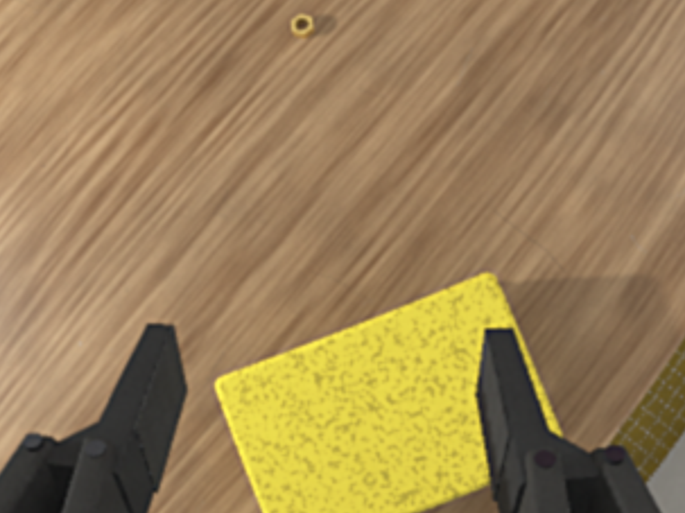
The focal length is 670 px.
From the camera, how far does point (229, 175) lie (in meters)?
0.290

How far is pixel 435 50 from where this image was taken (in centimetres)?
29.0

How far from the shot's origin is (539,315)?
266 millimetres

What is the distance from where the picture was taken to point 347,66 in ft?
0.962

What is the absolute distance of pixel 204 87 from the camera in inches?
11.78

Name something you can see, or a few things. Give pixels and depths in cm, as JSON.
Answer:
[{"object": "nut", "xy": [306, 32], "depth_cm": 29.3}, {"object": "sponge", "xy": [369, 419], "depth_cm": 23.8}]
